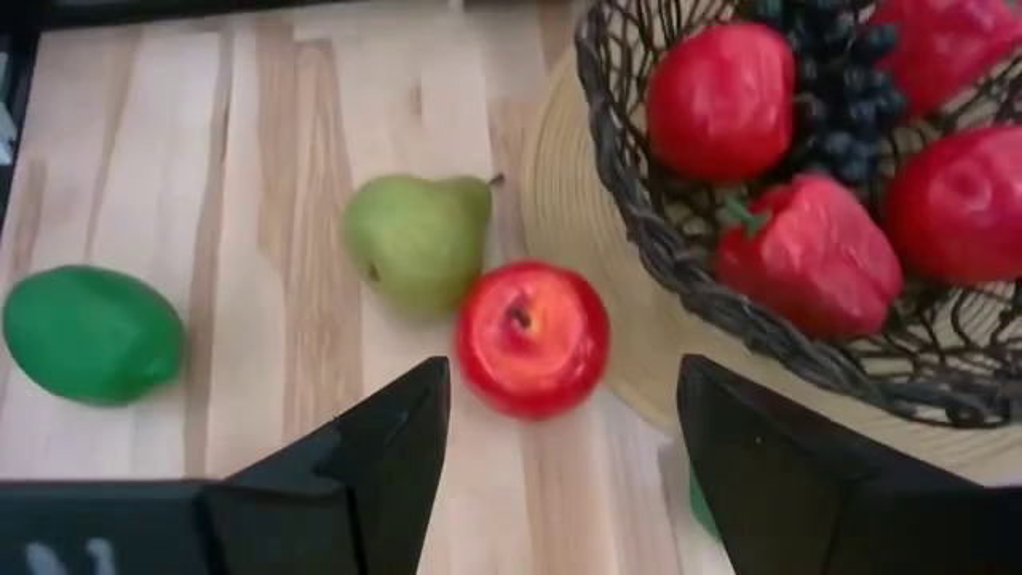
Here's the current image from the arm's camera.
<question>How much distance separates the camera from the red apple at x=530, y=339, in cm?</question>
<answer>approximately 23.5 cm</answer>
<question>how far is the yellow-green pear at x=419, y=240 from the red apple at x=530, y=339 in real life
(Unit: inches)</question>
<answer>approximately 2.8 in</answer>
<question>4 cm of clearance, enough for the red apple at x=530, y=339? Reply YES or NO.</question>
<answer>NO</answer>
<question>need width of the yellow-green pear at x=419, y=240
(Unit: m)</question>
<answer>approximately 0.071 m</answer>
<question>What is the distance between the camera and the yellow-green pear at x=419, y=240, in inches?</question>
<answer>approximately 9.8 in</answer>
